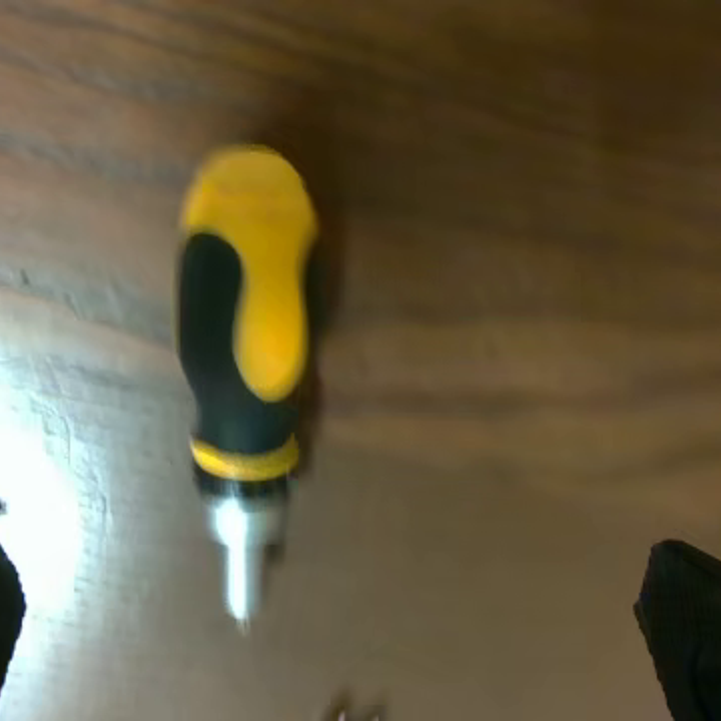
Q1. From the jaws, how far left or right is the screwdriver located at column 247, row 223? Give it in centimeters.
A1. Should be 1.5 cm left.

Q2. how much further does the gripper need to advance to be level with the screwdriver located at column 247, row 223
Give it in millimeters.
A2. Approx. 50 mm.

